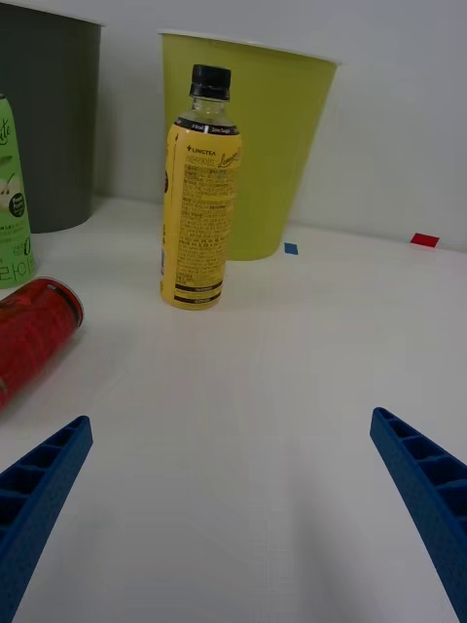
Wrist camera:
How much farther from the viewer is the light green bin at [261, 135] than the red can at [30, 336] (cm)? Leave out the unit.
14.5
How much farther from the viewer is point [63, 29] than point [119, 422] (cm)? Leave out the unit.
11.2
How much farther from the viewer is the yellow-label bottle at [198, 190] than point [112, 513] (cm)? Leave out the unit.
10.3
How much farther from the viewer is point [368, 29] than point [137, 458] (cm)? Leave out the unit.
25.0
How far does the camera sit from point [139, 91] (cm)? Leave out the unit.
53.3
Between the light green bin at [261, 135] and the yellow-label bottle at [198, 190], what's the distance (cm)? Leave out the unit.
13.4
Calculate the distance from point [368, 29] to point [139, 91]. I need it in cm. Leave out the unit.
31.3
Does the gap between the lens and point [181, 150] exceed 20cm?
yes
